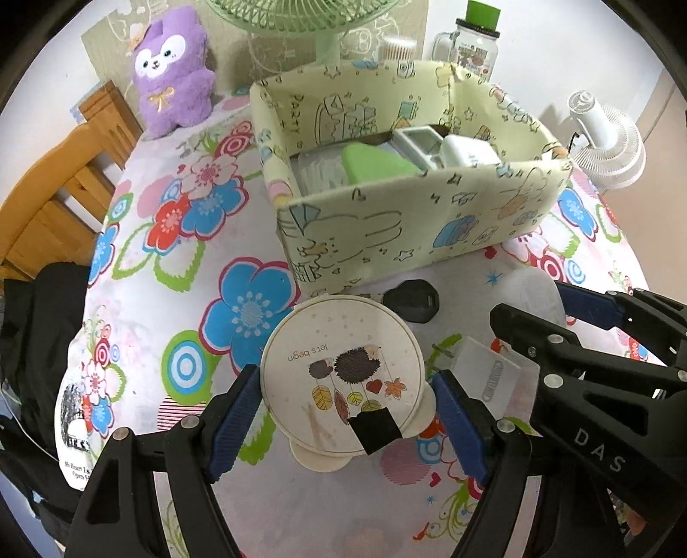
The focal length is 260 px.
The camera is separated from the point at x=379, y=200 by 3.9 inches.
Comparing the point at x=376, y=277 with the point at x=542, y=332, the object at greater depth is the point at x=376, y=277.
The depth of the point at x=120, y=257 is 7.9 inches.
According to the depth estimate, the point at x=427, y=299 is 7.0 inches from the camera.
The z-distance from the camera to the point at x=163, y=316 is 7.0 inches.
